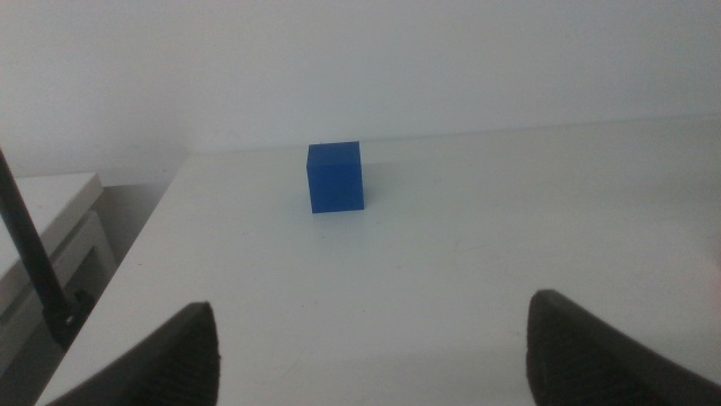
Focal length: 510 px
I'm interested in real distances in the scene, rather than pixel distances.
How far is it from the point at [523, 324] over to the point at [686, 126]? Use a full sentence. The point at [523, 324] and the point at [686, 126] are 418 millimetres apart.
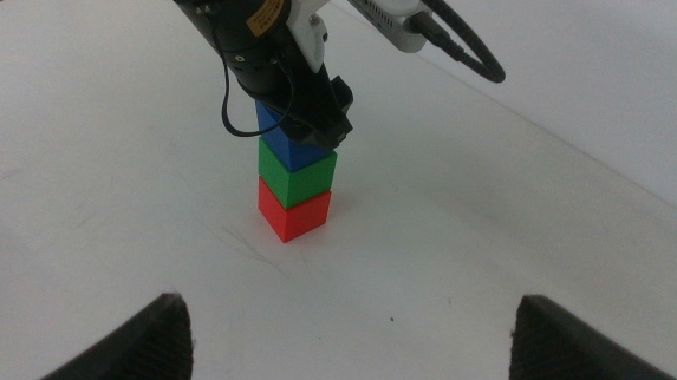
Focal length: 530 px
How far is it from the point at [469, 292] over to the point at [44, 276]? Use a full sentence. The point at [469, 292] and the point at [44, 276] are 396 millimetres apart.
